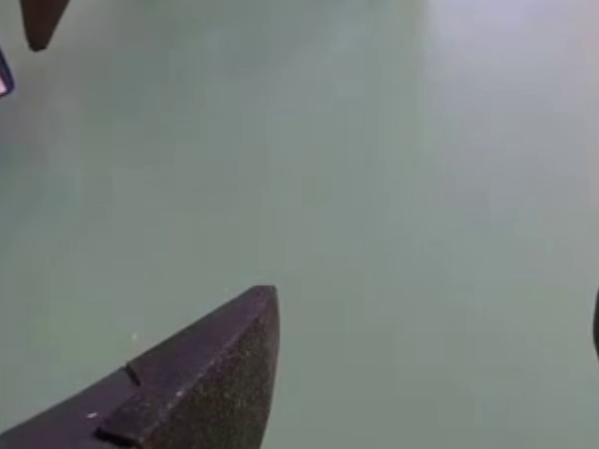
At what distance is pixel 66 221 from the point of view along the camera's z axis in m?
0.376

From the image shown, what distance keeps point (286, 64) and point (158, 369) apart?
40.2 centimetres

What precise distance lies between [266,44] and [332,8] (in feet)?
0.215

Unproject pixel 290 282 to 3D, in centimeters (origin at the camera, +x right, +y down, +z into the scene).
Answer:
(-0.3, 2.7, 30.9)

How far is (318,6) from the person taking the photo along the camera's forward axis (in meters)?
0.518

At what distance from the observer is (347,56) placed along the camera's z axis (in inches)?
17.87

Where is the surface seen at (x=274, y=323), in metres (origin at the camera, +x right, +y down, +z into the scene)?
(-0.004, 0.016, 0.106)

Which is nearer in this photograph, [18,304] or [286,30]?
[18,304]

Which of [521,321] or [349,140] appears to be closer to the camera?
[521,321]

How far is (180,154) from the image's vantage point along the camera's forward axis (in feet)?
1.319

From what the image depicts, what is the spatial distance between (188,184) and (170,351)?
0.303m

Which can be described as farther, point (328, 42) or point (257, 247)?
point (328, 42)

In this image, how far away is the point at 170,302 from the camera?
31.6 centimetres

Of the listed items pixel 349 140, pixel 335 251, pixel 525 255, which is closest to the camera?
pixel 525 255

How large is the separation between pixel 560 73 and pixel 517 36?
56mm

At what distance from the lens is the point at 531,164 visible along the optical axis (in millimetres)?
335

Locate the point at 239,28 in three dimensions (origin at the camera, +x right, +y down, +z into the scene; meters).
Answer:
(-0.045, -0.152, 0.514)

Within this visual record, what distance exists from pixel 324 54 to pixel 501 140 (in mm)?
162

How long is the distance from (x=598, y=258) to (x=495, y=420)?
9.5cm

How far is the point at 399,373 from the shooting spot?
10.26 inches

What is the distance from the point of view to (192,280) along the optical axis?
32.3cm

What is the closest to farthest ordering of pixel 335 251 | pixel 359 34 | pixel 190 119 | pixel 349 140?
pixel 335 251
pixel 349 140
pixel 190 119
pixel 359 34

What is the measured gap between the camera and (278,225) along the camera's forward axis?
1.114ft
